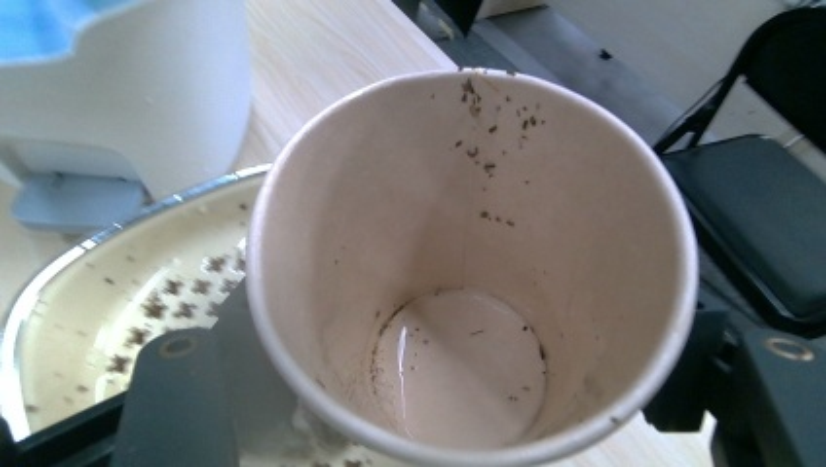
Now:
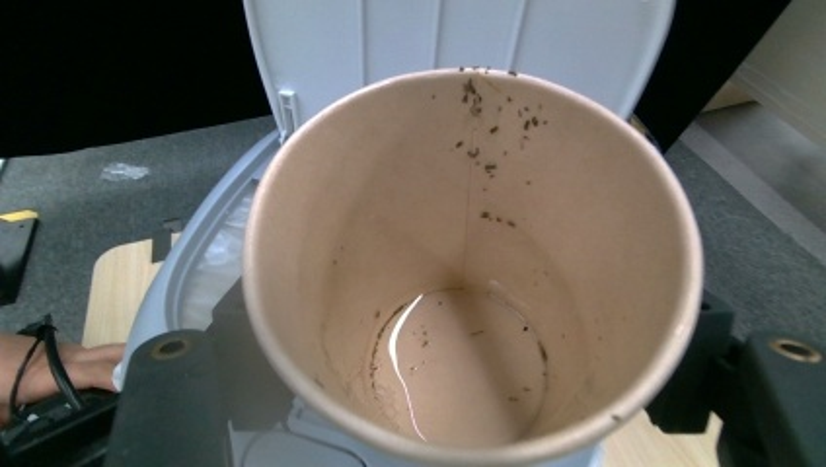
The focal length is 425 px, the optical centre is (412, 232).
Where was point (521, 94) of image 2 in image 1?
moved
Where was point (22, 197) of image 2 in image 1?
out of view
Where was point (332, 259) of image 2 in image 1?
moved
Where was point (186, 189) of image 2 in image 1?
out of view
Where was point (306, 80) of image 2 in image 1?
out of view
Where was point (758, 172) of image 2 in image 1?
[542, 62]
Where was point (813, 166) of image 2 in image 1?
[580, 57]
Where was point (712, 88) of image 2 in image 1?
out of view
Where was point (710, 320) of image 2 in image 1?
on the gripper
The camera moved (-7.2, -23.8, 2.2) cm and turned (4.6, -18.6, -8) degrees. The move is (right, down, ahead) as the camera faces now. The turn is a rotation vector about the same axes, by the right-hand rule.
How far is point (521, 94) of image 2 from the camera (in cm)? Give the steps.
Match in image 1: it moved, so can't triangulate
Depth by eye ≈ 8.7 cm
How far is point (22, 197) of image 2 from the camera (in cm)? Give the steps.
Match in image 1: out of view, so can't triangulate
Depth by eye ≈ 138.7 cm
